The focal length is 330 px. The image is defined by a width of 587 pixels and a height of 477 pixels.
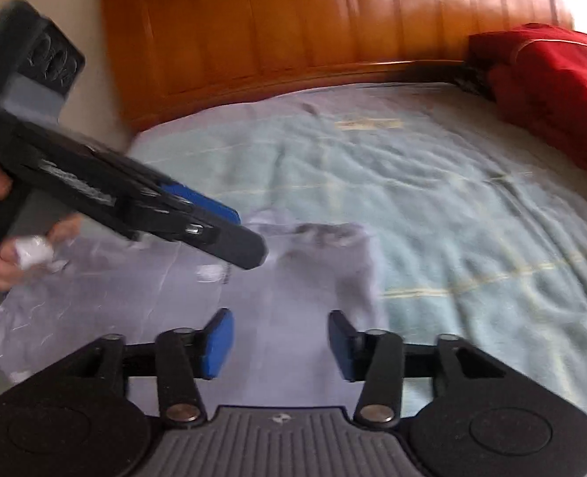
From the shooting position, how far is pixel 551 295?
211mm

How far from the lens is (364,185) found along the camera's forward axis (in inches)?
14.52

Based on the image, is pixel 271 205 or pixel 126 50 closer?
pixel 271 205

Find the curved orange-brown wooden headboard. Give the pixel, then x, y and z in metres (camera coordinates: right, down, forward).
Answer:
[328, 27], at (0.091, -0.530, 0.699)

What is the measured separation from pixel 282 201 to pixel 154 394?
0.781ft

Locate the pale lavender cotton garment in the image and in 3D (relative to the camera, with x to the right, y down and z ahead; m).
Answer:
[186,291], at (-0.087, 0.043, 0.256)

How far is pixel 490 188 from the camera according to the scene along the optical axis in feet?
1.121

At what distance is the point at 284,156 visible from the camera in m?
0.455

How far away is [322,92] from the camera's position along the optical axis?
0.742 metres

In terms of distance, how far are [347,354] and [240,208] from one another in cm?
27.4

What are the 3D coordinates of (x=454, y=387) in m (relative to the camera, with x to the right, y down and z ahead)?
(0.036, 0.033, 0.062)

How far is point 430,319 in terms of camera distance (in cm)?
21.7

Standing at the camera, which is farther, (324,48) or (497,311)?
(324,48)

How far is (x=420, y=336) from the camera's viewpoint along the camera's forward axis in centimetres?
20.7

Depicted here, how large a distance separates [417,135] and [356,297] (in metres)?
0.362

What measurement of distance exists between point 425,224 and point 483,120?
397mm

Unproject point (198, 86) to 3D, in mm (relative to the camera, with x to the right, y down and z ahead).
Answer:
(-239, -389, 750)

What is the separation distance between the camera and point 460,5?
0.659 m

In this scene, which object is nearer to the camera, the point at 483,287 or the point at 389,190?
the point at 483,287
